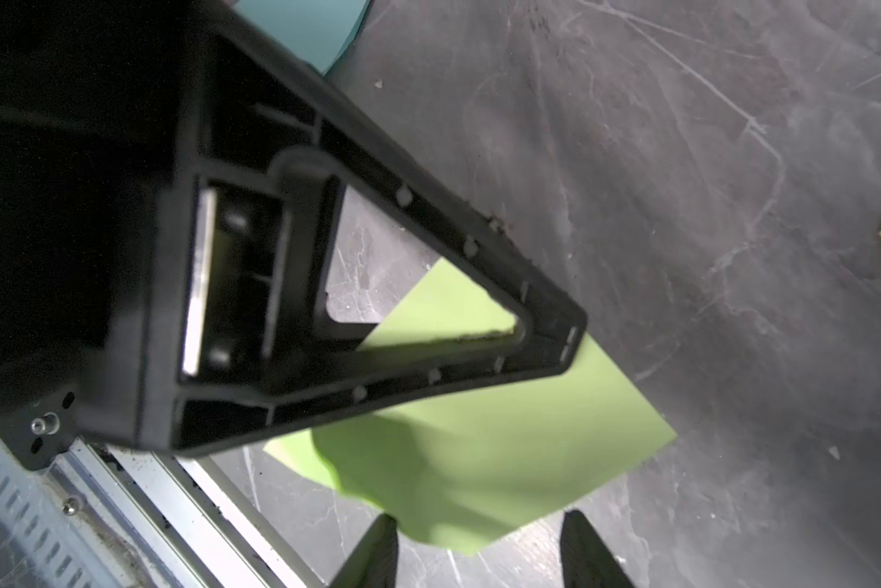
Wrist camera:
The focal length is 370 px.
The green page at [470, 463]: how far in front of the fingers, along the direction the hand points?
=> 0.006 m
